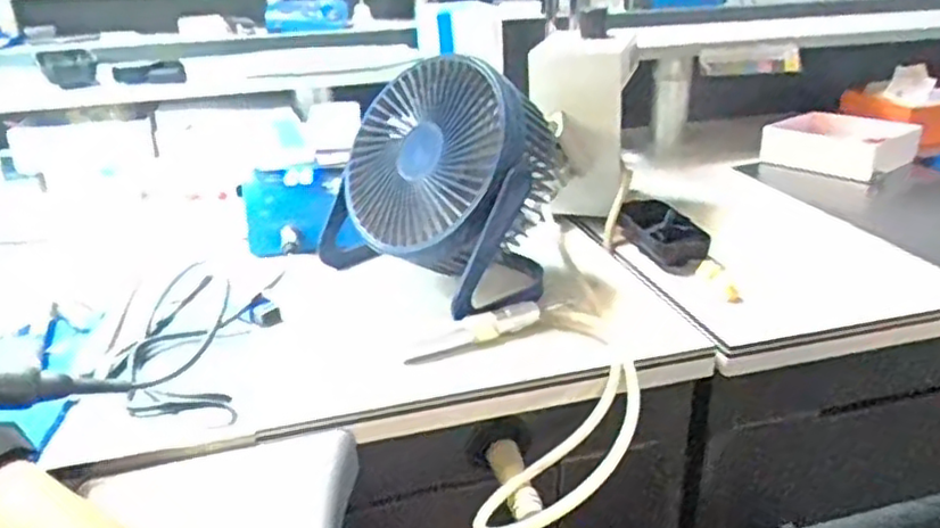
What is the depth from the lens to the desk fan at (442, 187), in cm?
61.4
